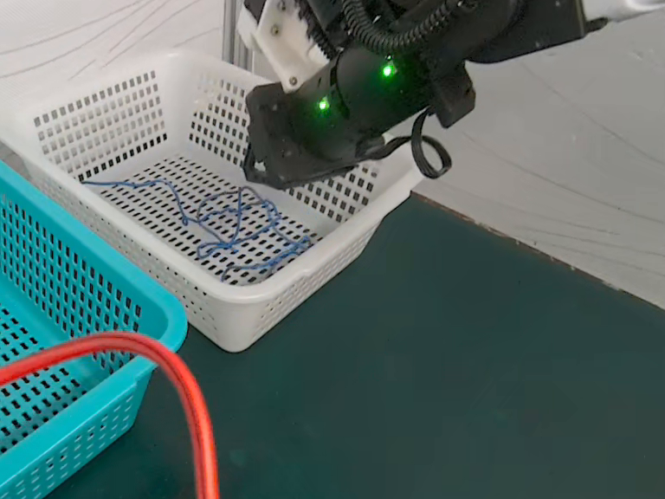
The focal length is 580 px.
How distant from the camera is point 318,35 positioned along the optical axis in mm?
366

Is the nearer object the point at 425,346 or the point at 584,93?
the point at 425,346

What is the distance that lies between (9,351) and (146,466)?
0.524 ft

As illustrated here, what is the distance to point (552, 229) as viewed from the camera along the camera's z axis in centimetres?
70.6

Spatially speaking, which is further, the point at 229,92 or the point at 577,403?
the point at 229,92

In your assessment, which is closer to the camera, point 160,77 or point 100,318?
point 100,318

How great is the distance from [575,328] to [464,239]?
0.136 meters

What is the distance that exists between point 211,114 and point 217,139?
0.027m

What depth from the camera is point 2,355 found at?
0.436 meters

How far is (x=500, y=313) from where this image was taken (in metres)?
0.575

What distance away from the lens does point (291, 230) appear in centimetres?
61.5

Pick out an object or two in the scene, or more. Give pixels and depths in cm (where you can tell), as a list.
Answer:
- white basket [287, 313]
- green worktop [513, 430]: 47.7 cm

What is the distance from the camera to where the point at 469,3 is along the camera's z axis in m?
0.286

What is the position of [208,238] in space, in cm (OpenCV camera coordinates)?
(-13.0, -1.1, 58.5)

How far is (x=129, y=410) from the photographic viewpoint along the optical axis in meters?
0.379

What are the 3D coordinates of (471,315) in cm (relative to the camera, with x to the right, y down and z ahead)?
(12.0, 5.8, 56.7)

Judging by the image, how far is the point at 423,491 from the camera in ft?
1.387

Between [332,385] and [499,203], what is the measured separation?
0.345 meters
